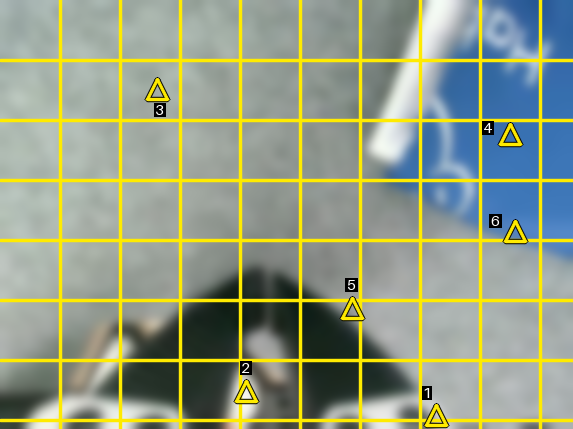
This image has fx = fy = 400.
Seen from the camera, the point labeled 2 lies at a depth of 25.4 centimeters.
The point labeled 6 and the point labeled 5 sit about 10.4 centimeters from each other.
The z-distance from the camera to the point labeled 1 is 7.3 centimeters.
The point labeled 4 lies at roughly 18.3 centimeters from the camera.
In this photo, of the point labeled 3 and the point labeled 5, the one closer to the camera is the point labeled 3.
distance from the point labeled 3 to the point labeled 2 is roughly 18.6 centimeters
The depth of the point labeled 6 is 19.5 centimeters.
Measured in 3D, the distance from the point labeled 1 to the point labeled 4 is 15.0 centimeters.
